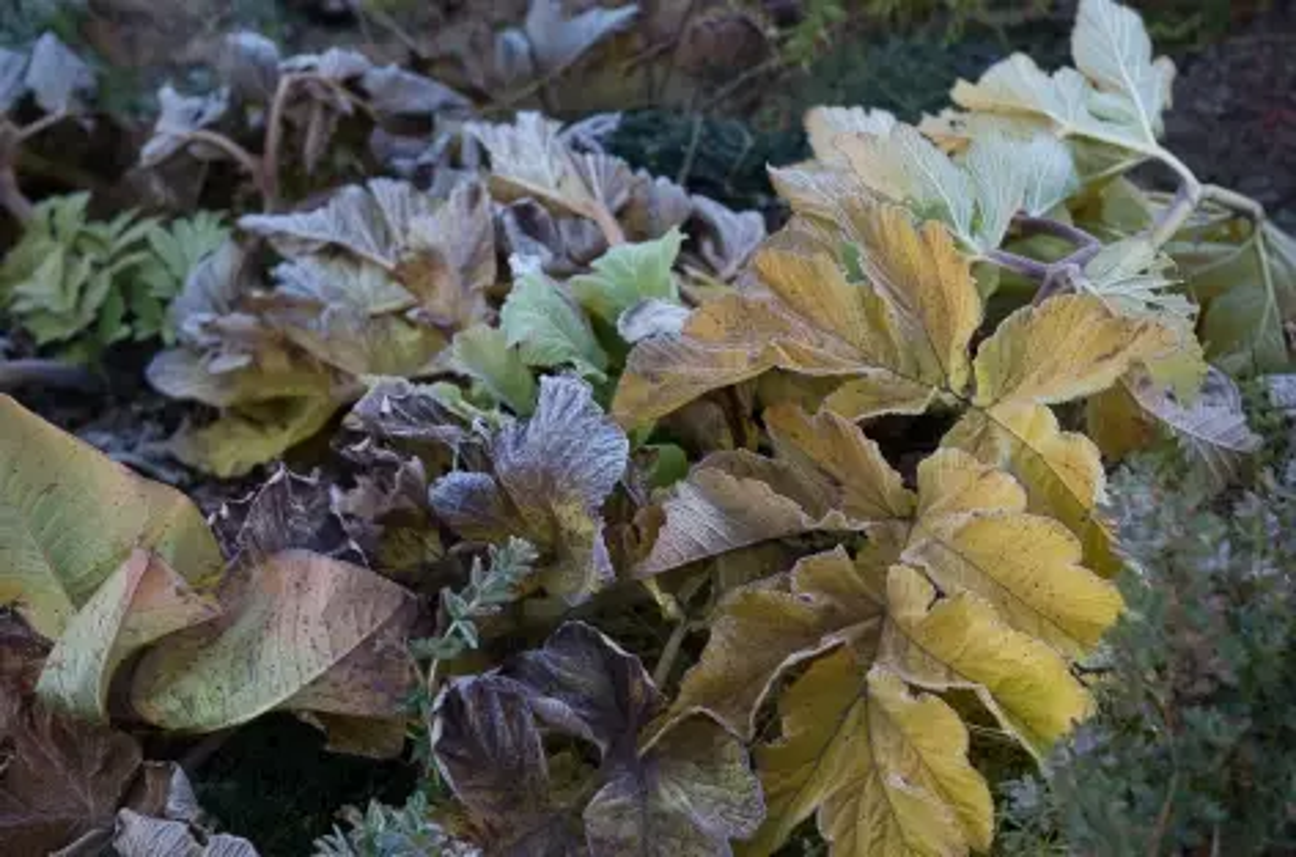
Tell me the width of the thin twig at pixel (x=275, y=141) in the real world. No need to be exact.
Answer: 1 cm
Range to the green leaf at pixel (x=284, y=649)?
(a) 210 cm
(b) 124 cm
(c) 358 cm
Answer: b
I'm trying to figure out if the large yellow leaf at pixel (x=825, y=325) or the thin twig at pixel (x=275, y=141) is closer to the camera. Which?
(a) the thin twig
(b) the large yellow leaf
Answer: b
